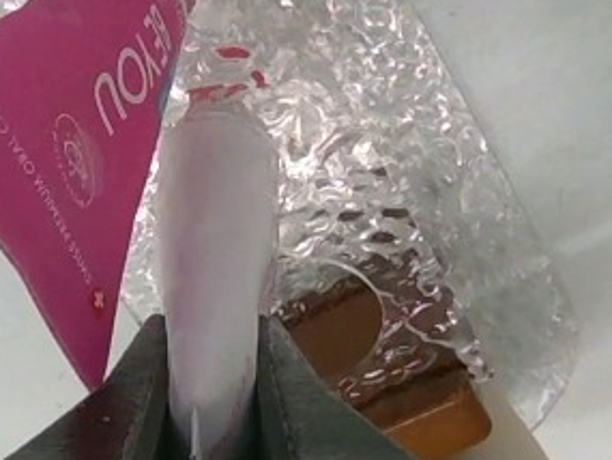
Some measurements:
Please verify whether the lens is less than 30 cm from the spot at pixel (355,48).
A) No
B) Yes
B
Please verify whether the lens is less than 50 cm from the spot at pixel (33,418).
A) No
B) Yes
B
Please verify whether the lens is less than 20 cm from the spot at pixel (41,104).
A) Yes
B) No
A
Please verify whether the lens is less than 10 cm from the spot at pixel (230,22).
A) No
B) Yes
A
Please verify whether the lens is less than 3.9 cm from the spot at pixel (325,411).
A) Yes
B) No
B
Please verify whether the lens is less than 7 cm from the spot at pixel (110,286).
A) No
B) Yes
A
